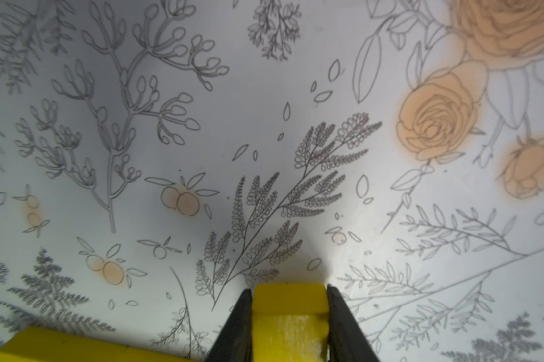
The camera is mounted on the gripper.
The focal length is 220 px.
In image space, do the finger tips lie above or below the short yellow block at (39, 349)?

The finger tips appear above the short yellow block at (39, 349) in the image.

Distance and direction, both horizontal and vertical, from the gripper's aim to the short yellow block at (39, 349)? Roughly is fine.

14 cm left and 5 cm down, roughly.

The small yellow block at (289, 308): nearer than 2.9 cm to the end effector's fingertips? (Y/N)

Y

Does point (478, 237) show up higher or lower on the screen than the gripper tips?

Point (478, 237) is higher in the picture.

